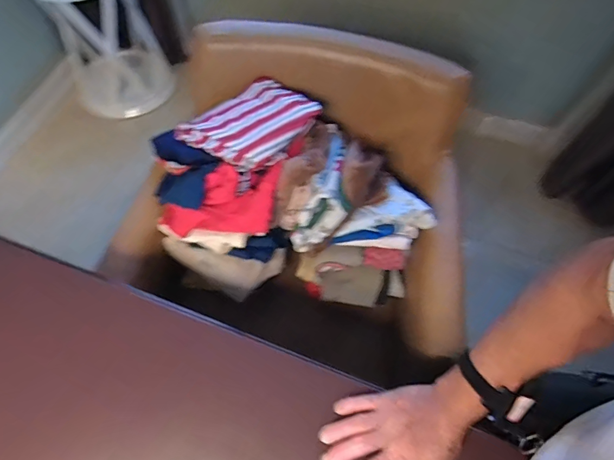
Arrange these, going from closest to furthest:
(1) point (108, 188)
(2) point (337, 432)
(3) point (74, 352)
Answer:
(2) point (337, 432) < (3) point (74, 352) < (1) point (108, 188)

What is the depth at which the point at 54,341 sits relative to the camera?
636 millimetres

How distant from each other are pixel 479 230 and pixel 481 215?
5.8cm

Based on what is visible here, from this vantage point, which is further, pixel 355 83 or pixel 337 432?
pixel 355 83

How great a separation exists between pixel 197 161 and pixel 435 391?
0.555 meters

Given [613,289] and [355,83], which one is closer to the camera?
[613,289]

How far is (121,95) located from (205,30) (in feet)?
3.426

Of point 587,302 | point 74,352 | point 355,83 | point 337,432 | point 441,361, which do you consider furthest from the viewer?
point 355,83

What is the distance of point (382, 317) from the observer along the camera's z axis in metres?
0.912

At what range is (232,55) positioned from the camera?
3.009 feet

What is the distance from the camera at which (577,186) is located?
1649mm

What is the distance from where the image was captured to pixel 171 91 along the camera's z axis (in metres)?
1.904

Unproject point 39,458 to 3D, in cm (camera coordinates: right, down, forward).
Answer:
(-36.6, 31.3, 57.0)

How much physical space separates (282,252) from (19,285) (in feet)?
1.533

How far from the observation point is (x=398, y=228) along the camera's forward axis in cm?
85.3

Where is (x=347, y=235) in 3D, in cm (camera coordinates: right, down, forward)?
(8.3, 1.1, 85.0)

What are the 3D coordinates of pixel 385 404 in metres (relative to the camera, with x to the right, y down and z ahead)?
(0.102, 0.228, 0.544)

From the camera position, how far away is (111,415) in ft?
2.005

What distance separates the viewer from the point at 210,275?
0.867 meters

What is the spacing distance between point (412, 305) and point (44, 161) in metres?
1.618

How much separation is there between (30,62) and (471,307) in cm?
201.5

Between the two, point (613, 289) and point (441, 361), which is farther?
point (441, 361)

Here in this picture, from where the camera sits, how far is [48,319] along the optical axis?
64.2 centimetres
